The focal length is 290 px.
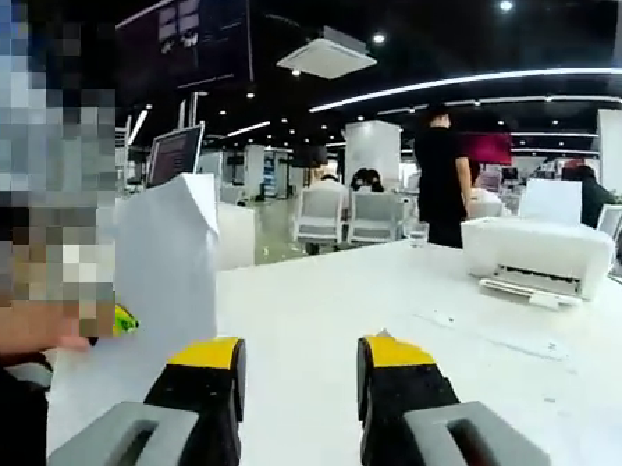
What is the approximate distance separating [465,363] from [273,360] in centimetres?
26.4

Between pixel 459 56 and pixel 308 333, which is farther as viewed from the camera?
pixel 459 56

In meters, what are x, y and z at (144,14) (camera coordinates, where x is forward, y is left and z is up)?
(0.666, 0.569, 0.732)

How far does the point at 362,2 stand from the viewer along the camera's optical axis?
89.67 inches

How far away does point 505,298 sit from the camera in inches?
20.96

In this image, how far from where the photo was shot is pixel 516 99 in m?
3.879

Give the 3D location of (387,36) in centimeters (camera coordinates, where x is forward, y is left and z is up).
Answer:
(290.7, -96.7, 236.8)

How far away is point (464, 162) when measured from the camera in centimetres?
191.3

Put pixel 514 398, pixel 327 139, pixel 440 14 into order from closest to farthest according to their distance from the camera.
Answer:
1. pixel 514 398
2. pixel 440 14
3. pixel 327 139

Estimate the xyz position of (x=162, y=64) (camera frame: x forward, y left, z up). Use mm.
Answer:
(730, 473, 527)

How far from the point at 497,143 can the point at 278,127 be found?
3473 mm

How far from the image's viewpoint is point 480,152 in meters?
2.670

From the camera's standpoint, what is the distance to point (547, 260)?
537 millimetres

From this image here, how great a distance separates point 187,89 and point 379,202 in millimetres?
2476

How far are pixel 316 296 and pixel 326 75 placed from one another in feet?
12.247

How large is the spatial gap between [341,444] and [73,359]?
1.155ft

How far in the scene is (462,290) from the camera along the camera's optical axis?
1.995 ft

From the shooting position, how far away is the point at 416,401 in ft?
0.221

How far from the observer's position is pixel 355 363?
1.192 ft

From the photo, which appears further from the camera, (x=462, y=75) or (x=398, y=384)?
(x=462, y=75)

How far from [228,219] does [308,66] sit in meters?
2.379

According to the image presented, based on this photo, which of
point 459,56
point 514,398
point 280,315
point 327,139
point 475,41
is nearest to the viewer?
point 514,398

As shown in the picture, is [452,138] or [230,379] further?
[452,138]
